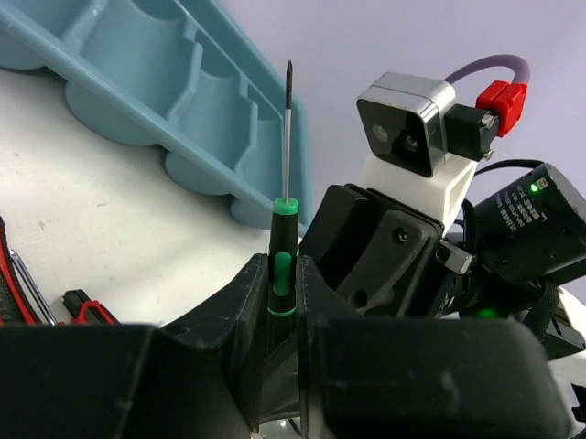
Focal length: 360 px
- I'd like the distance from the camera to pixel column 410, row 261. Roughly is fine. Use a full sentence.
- Pixel column 410, row 261 sits 17 cm from the camera.
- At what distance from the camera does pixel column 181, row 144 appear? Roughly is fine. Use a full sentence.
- Pixel column 181, row 144 has a depth from the camera of 36 cm.
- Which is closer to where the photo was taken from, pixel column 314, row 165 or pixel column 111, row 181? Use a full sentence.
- For pixel column 314, row 165 versus pixel column 111, row 181, closer to the camera is pixel column 111, row 181.
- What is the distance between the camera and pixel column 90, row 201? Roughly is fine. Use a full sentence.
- Pixel column 90, row 201 appears at a camera distance of 36 cm.
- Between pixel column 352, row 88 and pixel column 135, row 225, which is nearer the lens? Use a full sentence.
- Pixel column 135, row 225 and pixel column 352, row 88 differ in depth, and the closer of them is pixel column 135, row 225.
